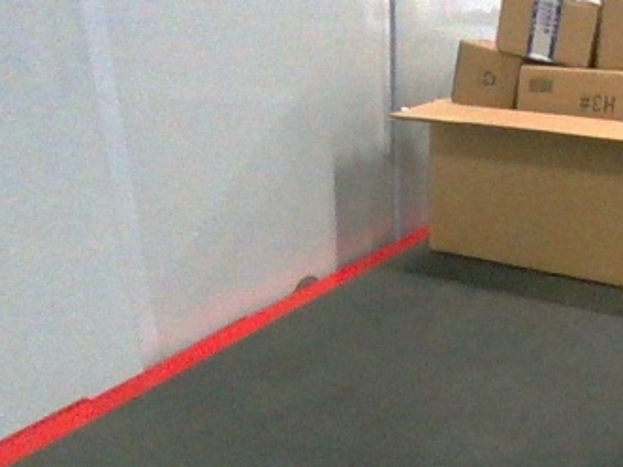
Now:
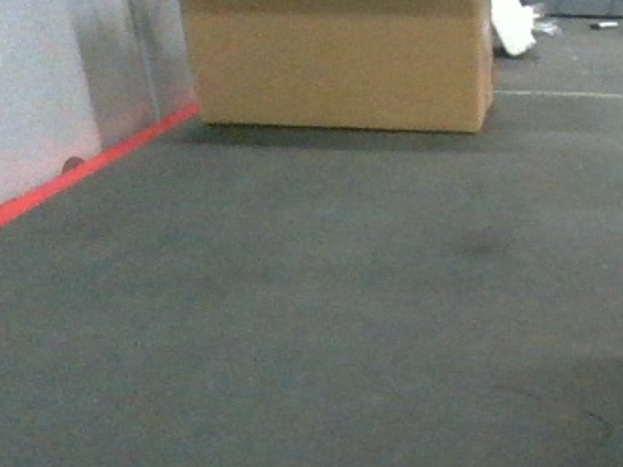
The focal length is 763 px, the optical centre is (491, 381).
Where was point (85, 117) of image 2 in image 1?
[327, 241]
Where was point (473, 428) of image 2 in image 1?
out of view
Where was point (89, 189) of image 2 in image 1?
[306, 316]
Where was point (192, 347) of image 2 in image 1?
out of view
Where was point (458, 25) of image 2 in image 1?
out of view
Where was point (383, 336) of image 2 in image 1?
out of view
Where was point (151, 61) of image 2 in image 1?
[402, 186]
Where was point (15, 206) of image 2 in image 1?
[243, 325]
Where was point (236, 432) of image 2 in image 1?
out of view
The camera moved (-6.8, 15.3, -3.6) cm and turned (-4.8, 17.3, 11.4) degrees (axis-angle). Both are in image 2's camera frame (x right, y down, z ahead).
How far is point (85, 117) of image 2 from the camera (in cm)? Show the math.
Match in image 1: (327, 241)
Lens distortion: small
Corrected for the turn = (327, 241) rotated by (4.8, -17.3, -11.4) degrees = (19, 217)
Shift in y = 217 - 117 = 100 px
Pixels from centre = 217 - 381 = -164 px
Depth = (focal length * move down - pixels from centre * move ahead) / shift = (763 * 15.3 - (-164) * (-3.6)) / 100 = (11673.9 - 590.4) / 100 = 11083.5 / 100 = 110.8 cm
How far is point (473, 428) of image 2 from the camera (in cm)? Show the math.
Match in image 1: out of view, so can't triangulate
Depth by eye ~ 50.2 cm
